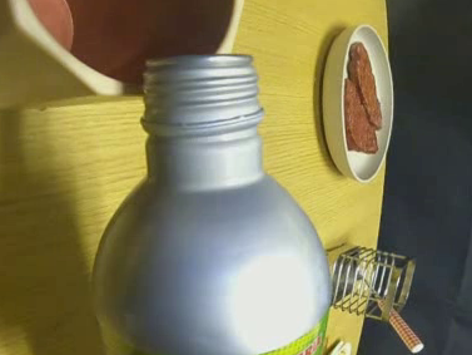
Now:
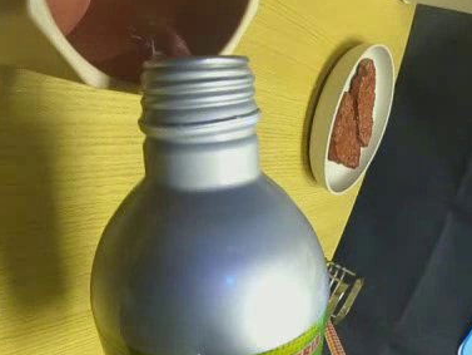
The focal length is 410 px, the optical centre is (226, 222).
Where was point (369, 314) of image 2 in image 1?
[428, 293]
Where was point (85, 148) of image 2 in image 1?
[107, 186]
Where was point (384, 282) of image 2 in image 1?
[435, 259]
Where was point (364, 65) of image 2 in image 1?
[355, 49]
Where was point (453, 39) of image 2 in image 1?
[429, 5]
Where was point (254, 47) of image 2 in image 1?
[247, 49]
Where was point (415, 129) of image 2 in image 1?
[421, 103]
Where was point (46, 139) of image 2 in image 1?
[64, 185]
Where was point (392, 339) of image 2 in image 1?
[457, 313]
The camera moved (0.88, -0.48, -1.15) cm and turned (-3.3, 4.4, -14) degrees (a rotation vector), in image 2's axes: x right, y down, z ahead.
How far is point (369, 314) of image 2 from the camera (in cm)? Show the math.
Same point in image 1: (428, 293)
Lens distortion: too large to triangulate
Depth by eye ≈ 77.8 cm
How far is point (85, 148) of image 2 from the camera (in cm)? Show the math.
Same point in image 1: (107, 186)
Lens distortion: too large to triangulate
Depth by eye ≈ 24.0 cm
